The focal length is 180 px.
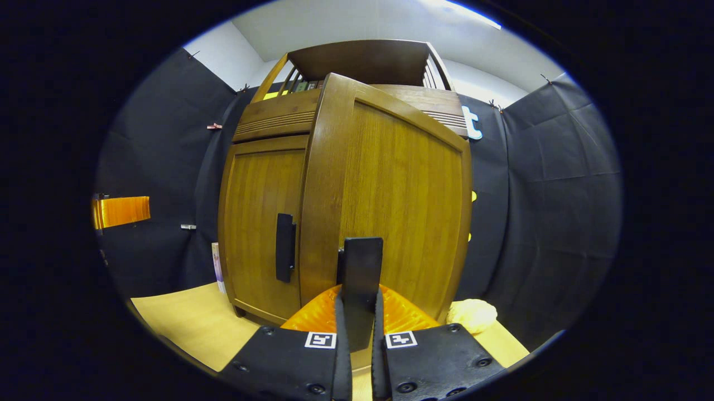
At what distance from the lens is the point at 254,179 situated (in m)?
0.333

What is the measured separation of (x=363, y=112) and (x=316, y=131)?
5.9 cm

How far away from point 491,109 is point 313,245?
1435mm

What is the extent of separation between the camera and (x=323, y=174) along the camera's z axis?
12.7cm

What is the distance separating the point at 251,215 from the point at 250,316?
418 mm

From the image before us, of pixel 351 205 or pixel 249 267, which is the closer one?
pixel 351 205

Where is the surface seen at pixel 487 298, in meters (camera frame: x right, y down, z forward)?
(0.812, 0.672, 0.752)

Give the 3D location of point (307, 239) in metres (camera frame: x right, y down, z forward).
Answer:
(-0.037, 0.029, 0.123)

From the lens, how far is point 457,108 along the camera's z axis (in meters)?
0.275

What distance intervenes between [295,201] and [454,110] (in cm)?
37.7

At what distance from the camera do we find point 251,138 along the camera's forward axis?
0.342 metres

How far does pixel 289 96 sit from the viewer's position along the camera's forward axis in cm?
34.7

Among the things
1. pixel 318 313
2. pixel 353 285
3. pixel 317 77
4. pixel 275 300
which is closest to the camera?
pixel 318 313

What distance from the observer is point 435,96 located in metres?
0.286

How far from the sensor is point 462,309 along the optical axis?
420mm

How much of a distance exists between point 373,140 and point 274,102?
0.382 meters

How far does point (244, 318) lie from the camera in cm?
37.8

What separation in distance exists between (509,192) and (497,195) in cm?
10.1

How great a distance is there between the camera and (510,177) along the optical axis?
2.494 ft

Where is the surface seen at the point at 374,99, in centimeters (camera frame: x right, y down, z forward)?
(1.6, -11.7, 14.7)

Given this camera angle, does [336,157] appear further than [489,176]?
No

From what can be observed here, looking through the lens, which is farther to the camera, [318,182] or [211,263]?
[211,263]

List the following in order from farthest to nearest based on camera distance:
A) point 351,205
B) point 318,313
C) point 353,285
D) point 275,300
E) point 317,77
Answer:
point 317,77 → point 275,300 → point 351,205 → point 353,285 → point 318,313
